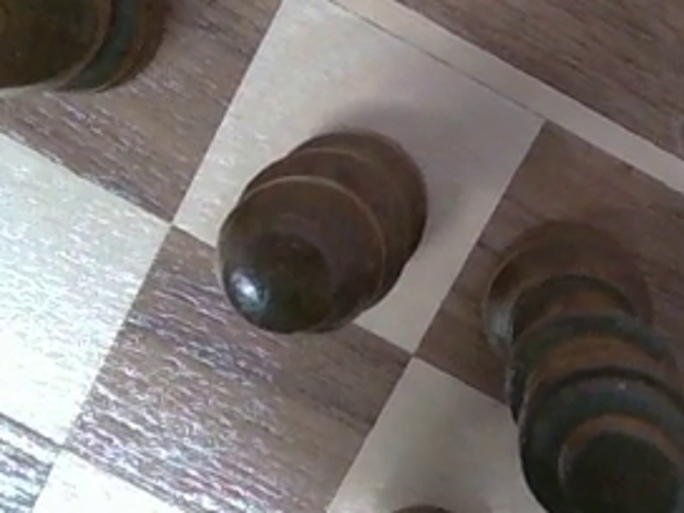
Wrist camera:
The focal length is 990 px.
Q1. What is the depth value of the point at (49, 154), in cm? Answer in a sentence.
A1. The depth of the point at (49, 154) is 11.1cm.

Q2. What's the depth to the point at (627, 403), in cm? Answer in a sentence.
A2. The depth of the point at (627, 403) is 6.2cm.

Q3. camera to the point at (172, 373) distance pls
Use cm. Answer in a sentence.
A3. The point at (172, 373) lies at roughly 11.4cm from the camera.

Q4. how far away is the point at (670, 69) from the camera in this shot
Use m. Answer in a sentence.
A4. From the lens, the point at (670, 69) is about 0.101m away.

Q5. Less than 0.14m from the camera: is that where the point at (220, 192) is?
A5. yes

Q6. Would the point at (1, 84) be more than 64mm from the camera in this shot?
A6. yes

